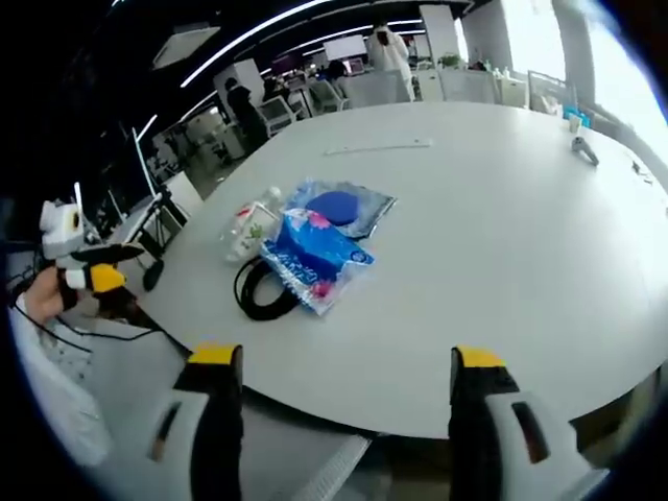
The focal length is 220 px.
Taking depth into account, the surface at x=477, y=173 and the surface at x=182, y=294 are 65.1 cm apart.
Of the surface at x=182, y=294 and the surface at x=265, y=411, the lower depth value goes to the surface at x=265, y=411.
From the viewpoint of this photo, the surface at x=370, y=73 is 119.1 cm away.
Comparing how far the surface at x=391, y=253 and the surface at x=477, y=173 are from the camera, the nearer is the surface at x=391, y=253.
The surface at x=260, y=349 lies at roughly 24.6 cm from the camera.
